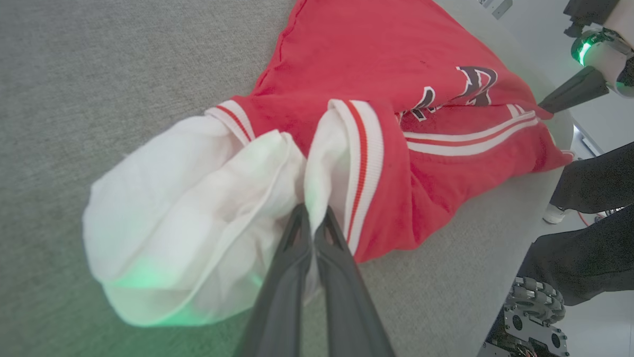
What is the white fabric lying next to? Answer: Red fabric with white stripes
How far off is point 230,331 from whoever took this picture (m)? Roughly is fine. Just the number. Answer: 0.11
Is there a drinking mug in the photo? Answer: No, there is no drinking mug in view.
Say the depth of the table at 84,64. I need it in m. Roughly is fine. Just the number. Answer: 0.12
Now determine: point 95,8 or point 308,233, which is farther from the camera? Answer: point 95,8
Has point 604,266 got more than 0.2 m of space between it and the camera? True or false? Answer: True
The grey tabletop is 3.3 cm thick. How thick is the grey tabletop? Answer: 3.3 cm
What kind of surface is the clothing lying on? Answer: A flat grey tabletop
